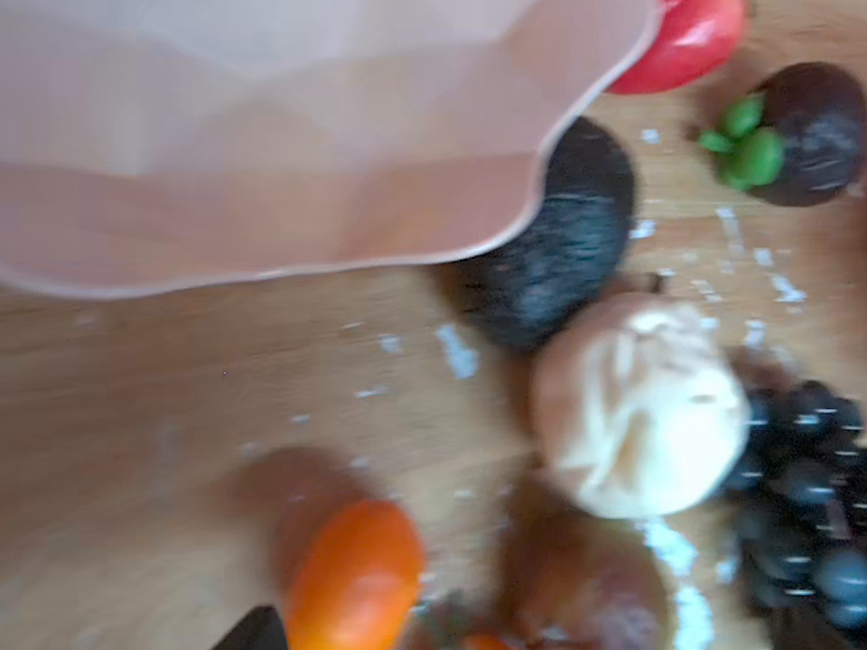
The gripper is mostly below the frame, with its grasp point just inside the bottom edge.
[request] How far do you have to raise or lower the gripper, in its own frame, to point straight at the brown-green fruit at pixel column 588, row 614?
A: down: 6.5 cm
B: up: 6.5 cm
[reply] A
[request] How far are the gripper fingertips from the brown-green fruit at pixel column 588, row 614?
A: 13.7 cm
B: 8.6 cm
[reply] B
